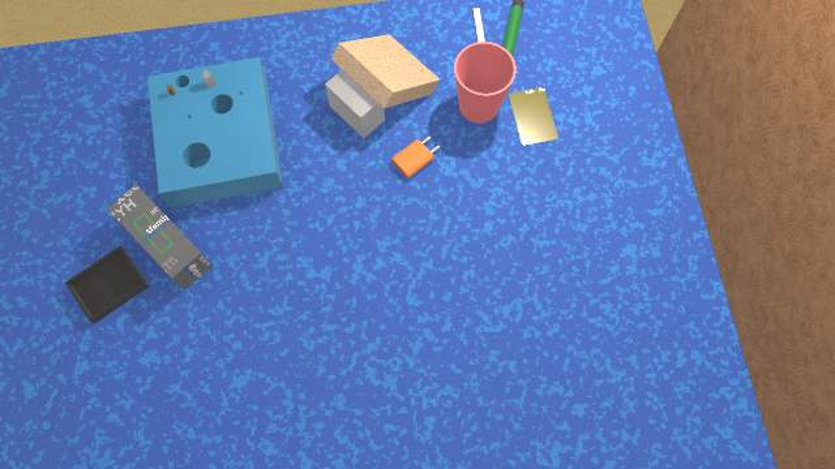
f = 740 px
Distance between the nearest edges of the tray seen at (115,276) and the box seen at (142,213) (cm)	2
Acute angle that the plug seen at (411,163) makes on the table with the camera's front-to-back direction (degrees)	49
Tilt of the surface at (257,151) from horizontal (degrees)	0
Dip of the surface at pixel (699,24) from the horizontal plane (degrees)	90
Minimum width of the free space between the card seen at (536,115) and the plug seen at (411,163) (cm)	12
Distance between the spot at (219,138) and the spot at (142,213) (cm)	14
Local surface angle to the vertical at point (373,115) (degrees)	1
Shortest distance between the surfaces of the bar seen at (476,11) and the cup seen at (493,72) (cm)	7
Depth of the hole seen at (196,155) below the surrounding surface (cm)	5
